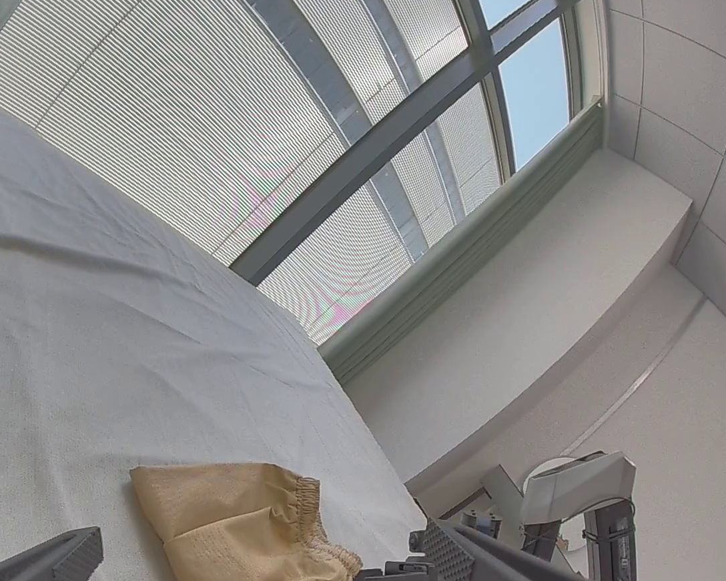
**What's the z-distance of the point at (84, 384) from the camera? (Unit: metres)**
About 0.28 meters

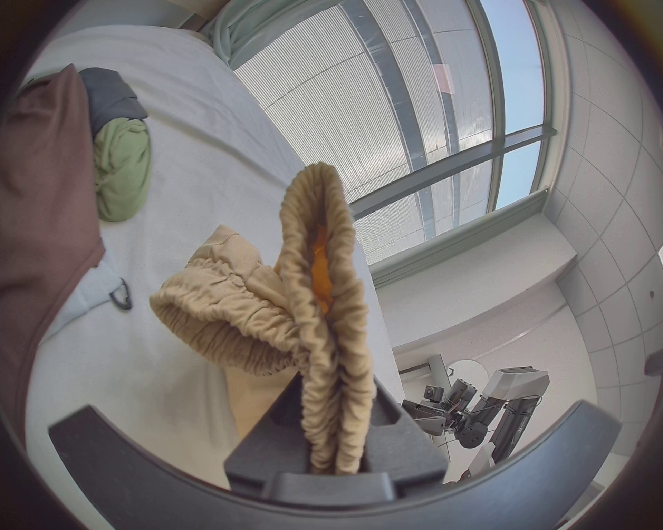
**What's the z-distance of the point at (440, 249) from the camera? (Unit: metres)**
About 1.84 meters

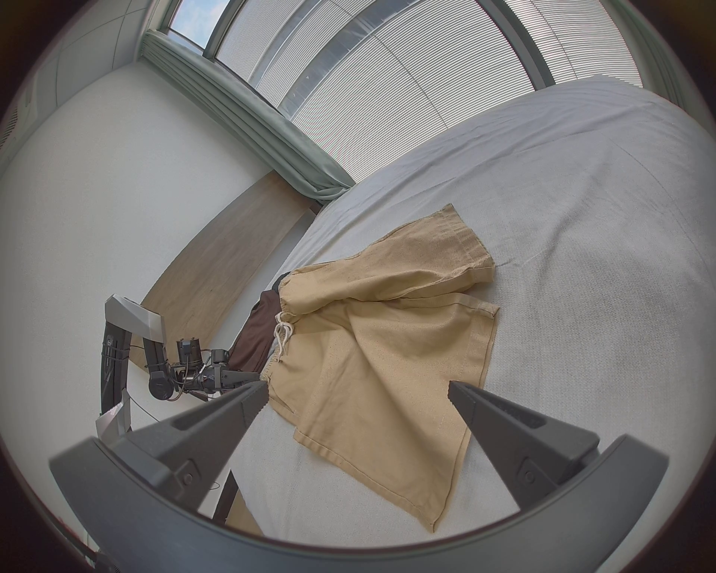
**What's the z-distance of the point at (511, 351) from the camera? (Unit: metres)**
About 0.14 meters

